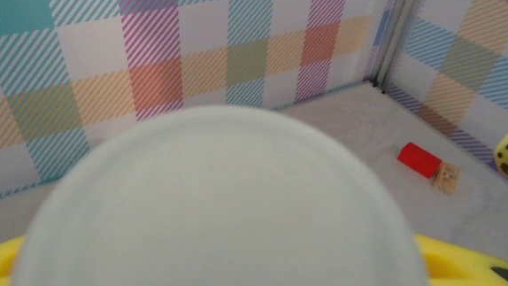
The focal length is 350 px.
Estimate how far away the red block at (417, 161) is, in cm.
62.0
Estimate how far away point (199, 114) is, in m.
0.080
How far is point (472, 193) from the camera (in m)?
0.581
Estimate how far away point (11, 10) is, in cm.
42.4
